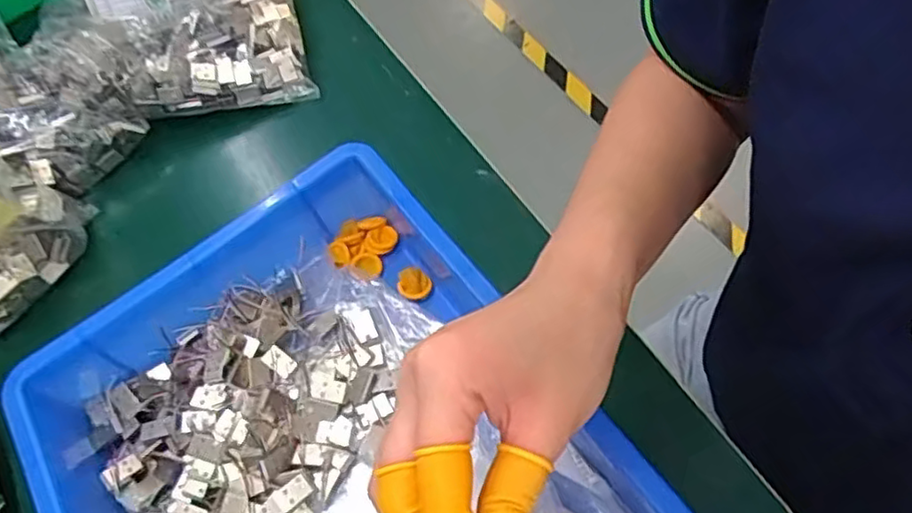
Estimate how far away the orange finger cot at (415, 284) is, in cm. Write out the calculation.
Edges: (396, 284), (433, 284)
Actual size ~ 2.2 cm
Size in pixels = 433 - 396 = 37 px
Focal length ~ 670 px
Distance = focal length * actual size / size in pixels = 670 * 2.2 / 37 = 39.8 cm
